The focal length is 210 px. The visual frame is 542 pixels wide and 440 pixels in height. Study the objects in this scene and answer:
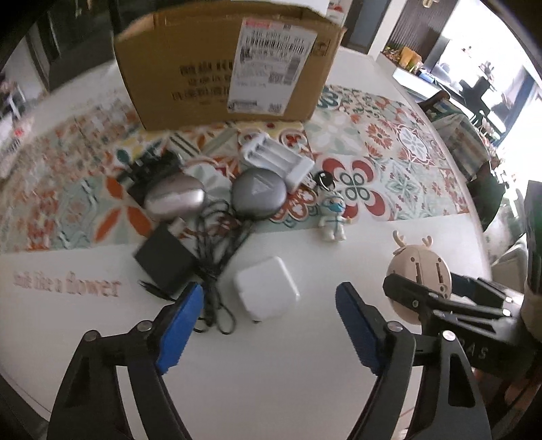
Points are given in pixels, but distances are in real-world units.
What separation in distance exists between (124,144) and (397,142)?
0.433 m

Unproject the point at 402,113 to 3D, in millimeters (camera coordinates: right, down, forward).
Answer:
(293, -255, 334)

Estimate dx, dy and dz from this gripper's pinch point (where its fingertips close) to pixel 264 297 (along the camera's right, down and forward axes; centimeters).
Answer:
(-0.3, 1.8, 2.7)

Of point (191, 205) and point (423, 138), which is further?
point (423, 138)

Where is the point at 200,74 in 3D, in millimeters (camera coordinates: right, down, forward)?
(-71, -161, 163)

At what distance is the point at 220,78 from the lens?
173 mm

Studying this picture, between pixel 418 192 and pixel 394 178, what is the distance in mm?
51

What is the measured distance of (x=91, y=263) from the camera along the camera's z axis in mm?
169

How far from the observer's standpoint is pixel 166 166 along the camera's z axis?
194 millimetres

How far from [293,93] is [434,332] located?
26.2cm

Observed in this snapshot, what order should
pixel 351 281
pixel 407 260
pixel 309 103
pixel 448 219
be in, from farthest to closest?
pixel 448 219 → pixel 309 103 → pixel 351 281 → pixel 407 260

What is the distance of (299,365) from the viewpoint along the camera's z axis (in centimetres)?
16.6

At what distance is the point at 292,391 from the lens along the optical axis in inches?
6.12

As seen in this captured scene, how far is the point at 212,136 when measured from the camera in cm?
23.9

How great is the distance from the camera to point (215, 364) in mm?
158

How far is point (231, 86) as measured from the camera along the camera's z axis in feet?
0.611

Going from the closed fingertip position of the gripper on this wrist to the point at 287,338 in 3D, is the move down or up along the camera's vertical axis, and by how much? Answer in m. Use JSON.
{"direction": "down", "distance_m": 0.065}

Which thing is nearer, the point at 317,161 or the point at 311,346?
the point at 311,346

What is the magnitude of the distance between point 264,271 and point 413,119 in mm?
464

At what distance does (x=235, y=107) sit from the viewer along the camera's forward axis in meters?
0.218

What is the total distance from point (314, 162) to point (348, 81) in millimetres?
301

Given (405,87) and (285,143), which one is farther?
(405,87)

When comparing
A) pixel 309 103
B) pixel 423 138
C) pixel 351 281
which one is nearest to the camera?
pixel 351 281

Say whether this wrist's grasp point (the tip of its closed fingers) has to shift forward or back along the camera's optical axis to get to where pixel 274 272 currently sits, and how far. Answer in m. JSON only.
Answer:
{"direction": "forward", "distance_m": 0.035}

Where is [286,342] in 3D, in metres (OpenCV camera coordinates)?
(0.017, 0.104, 0.173)

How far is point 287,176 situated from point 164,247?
139 mm

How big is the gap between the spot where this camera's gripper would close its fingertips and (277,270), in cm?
3.7
